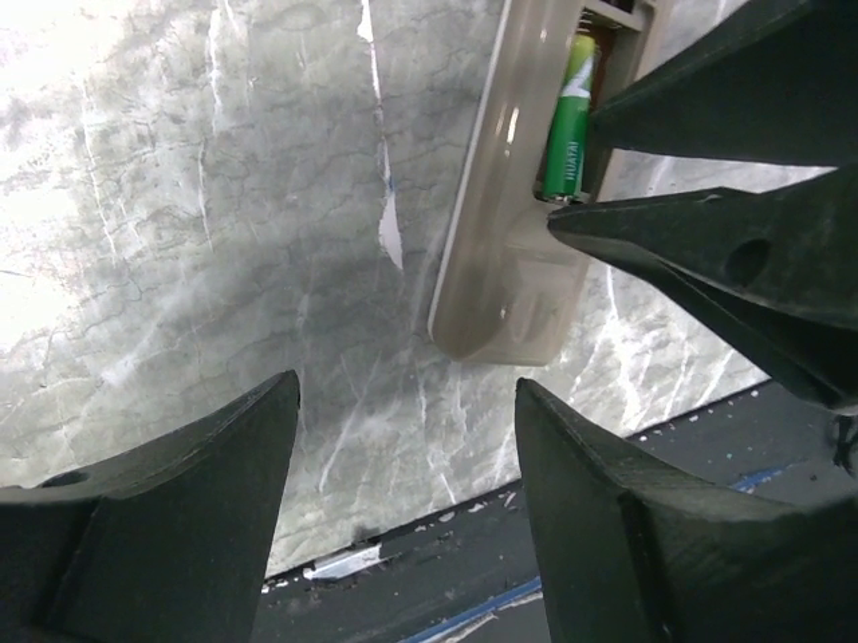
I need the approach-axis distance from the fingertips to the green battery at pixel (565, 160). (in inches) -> Moving straight along its axis, the tool tip reaches the level of the green battery at pixel (565, 160) after 1.7 in.
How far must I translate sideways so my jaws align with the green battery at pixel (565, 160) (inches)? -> The left/right gap between the gripper fingers and the green battery at pixel (565, 160) measures 1.7 in right.
